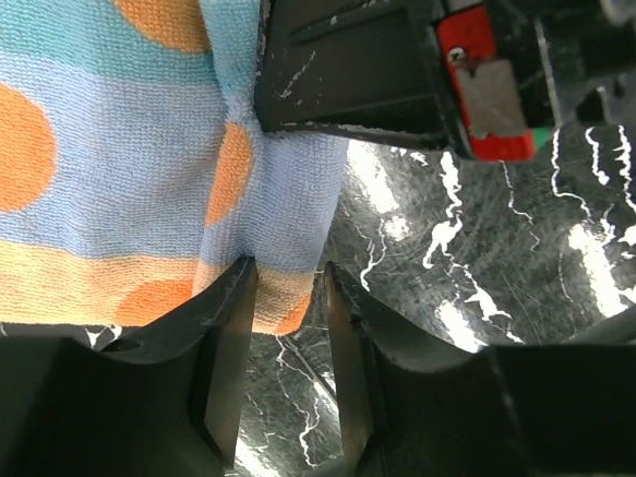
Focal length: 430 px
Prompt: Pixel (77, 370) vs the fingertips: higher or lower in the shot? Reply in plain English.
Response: Pixel (77, 370) is lower in the shot.

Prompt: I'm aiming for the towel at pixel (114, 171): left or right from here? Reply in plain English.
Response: The lateral correction needed for the towel is to the left.

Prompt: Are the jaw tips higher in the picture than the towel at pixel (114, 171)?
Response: No.

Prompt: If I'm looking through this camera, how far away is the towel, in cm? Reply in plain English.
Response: Relative to the camera, the towel sits at a depth of 13.1 cm.

